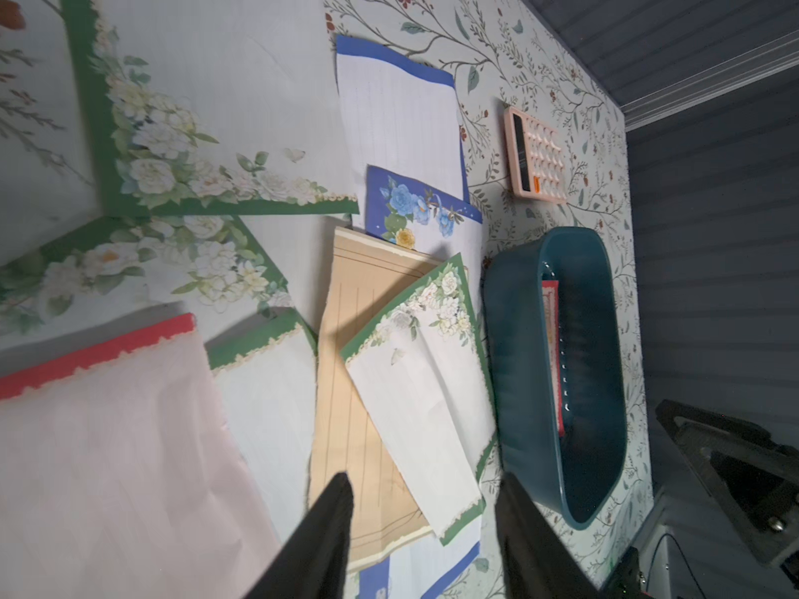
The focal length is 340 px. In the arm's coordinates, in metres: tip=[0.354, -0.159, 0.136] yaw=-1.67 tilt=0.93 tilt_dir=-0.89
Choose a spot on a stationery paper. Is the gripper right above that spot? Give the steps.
Stationery paper: at (101, 497)
Where the gripper would land: (276, 424)
Gap right in the picture ≈ -0.065 m
Gap up in the picture ≈ -0.017 m
Picture right, in the arm's axes = (cos(yaw), sin(yaw)) = (cos(-1.67), sin(-1.67)) = (-0.099, -0.995)
Picture up, in the arm's axes = (-sin(yaw), cos(yaw)) = (0.995, -0.099)
Move = gap right * picture right + gap up * picture up = -0.065 * (-0.099, -0.995) + (-0.017) * (0.995, -0.099) = (-0.010, 0.066) m
New position = tip + move = (0.354, -0.159) + (-0.010, 0.066) = (0.344, -0.093) m
Distance to move = sqrt((-0.010)^2 + 0.066^2) = 0.067 m
Lined up (within 0.02 m)? 0.067 >= 0.02, so no
